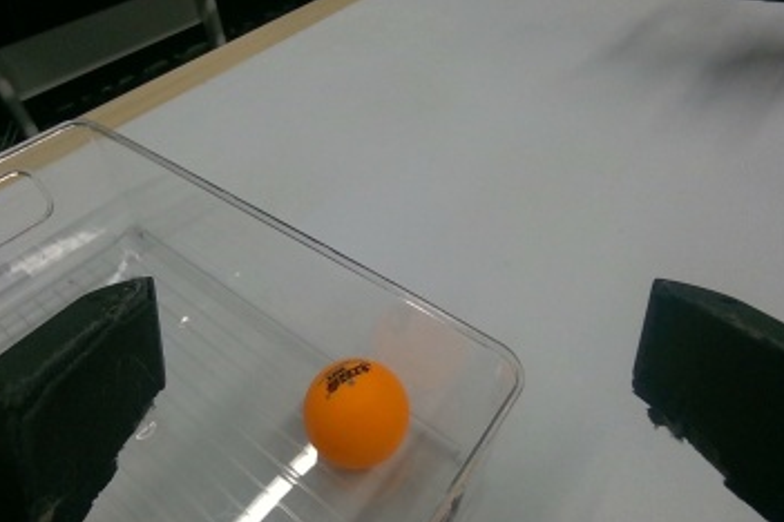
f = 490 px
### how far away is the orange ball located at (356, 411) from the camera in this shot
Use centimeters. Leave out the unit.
17

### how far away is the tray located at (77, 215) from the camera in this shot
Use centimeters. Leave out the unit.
31

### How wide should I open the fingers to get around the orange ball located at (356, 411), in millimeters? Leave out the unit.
38

